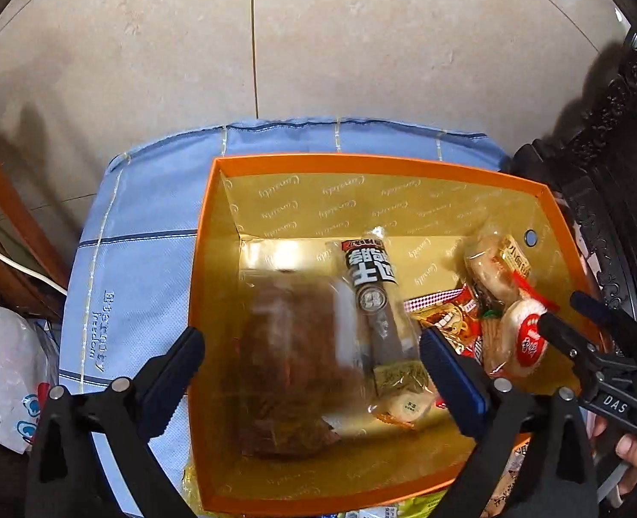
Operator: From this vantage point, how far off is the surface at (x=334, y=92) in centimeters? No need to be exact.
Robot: 28cm
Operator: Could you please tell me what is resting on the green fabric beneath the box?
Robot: The fabric is blue, not green; the box rests on it.
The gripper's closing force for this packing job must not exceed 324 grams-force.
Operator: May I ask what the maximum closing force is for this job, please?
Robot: 324 grams-force.
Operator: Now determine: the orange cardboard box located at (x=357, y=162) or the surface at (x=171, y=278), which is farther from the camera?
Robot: The surface at (x=171, y=278)
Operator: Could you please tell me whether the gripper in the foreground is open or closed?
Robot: The gripper in the foreground is open.
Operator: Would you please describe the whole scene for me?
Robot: An open box with an orange rim and a yellowish interior sits on a blue fabric surface above a tiled floor, with several packaged food items inside it. The black jaws of a gripper reach in from the bottom of the view. On the right, part of a hand and another black gripper can be seen near some dark, ornate furniture.
